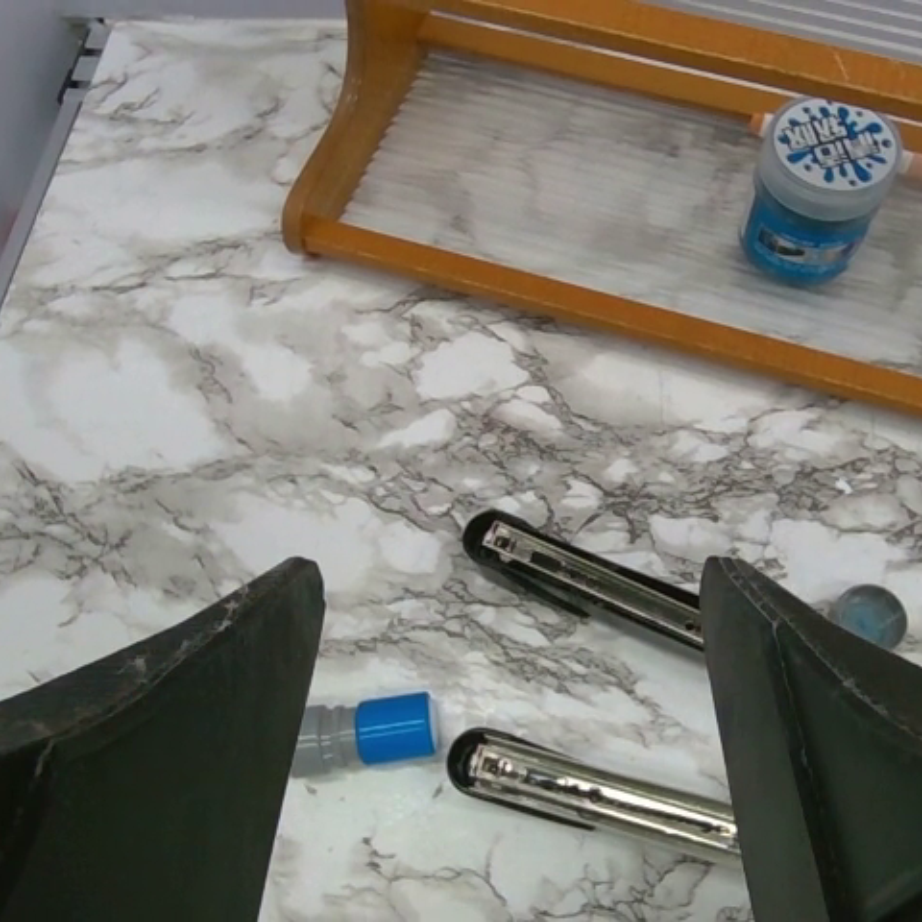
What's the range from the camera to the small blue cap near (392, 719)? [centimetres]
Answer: 34.8 centimetres
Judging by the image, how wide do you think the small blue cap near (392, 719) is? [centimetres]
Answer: 3.2 centimetres
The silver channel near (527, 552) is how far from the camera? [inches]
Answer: 14.7 inches
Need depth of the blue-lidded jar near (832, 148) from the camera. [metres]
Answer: 0.395 metres
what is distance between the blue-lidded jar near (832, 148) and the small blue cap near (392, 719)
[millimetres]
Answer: 330 millimetres
